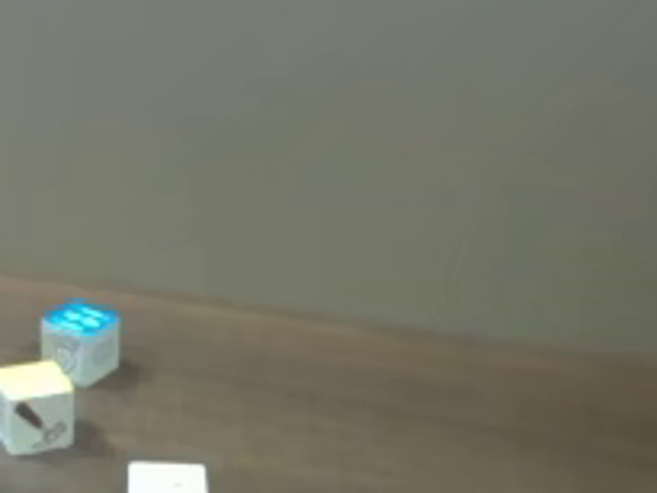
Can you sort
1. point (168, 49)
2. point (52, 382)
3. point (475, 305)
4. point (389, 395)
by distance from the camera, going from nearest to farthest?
point (52, 382) → point (389, 395) → point (168, 49) → point (475, 305)

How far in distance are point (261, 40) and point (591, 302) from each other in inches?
9.64

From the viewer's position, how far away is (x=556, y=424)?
1.777 ft

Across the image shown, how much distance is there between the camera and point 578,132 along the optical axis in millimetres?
590

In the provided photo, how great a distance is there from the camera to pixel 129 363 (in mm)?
546

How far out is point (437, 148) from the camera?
0.60 metres

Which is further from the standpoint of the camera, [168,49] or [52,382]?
[168,49]

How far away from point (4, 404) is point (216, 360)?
0.14m

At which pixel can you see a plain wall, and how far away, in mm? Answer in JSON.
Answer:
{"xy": [549, 68], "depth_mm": 579}

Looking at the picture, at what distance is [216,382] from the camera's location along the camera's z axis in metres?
0.54

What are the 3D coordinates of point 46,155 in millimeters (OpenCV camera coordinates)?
(-168, -53, 618)

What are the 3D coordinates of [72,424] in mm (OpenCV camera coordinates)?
(-116, 81, 461)

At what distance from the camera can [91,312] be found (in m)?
0.53

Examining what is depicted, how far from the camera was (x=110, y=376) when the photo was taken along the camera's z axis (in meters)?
0.53

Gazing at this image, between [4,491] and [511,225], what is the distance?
1.068ft

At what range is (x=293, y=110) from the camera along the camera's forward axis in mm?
598

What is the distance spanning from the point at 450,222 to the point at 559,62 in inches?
4.18

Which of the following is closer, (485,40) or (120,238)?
(485,40)
